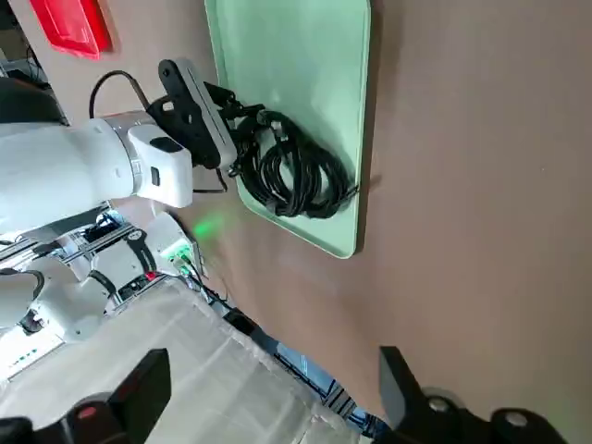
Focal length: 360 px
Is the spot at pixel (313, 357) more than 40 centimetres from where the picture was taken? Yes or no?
Yes
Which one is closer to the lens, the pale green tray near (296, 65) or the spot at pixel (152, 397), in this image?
The spot at pixel (152, 397)
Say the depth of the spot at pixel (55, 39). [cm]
Roughly 93.6 centimetres
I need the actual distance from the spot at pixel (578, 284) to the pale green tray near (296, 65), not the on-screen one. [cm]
Roughly 39.4 centimetres
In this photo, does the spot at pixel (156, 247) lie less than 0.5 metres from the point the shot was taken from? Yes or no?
No
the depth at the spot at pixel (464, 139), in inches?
Roughly 14.0 inches
